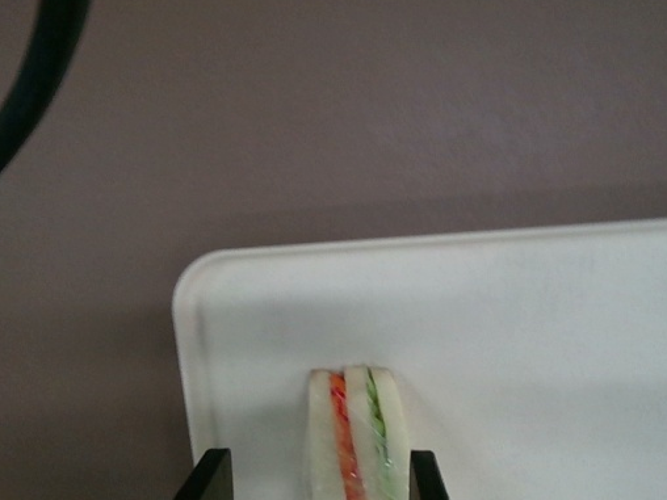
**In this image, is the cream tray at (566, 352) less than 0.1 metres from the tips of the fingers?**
No

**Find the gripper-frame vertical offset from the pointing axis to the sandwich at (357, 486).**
0.048 metres down

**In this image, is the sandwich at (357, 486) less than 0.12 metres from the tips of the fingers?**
Yes

